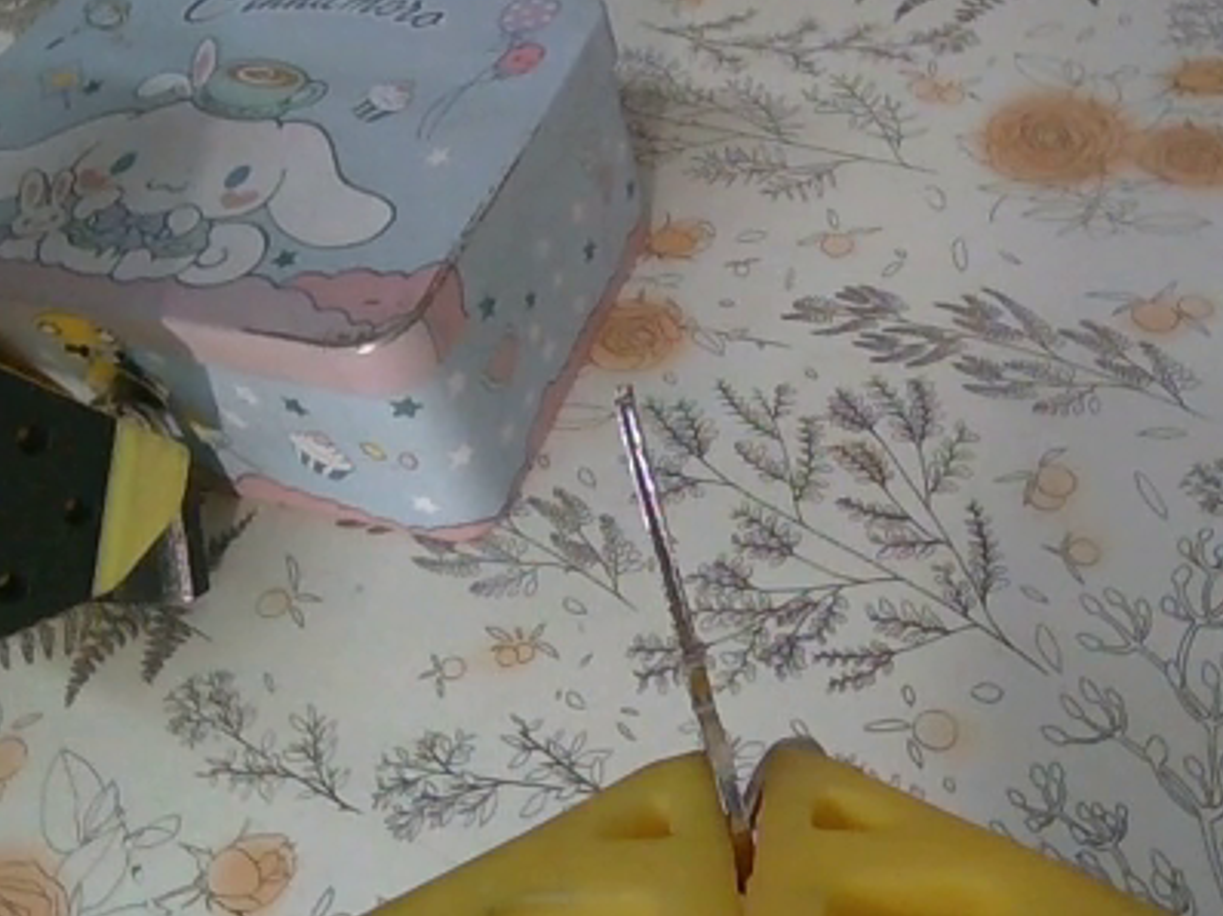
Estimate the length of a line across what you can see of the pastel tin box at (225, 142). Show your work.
Physical span ≈ 18.2 cm
Endpoints: (23, 37), (590, 333)
Span in the image = sqrt((590 - 23)^2 + (333 - 37)^2) = 640 px
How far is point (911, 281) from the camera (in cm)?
33.4
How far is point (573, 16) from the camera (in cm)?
30.4
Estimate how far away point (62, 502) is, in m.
0.224
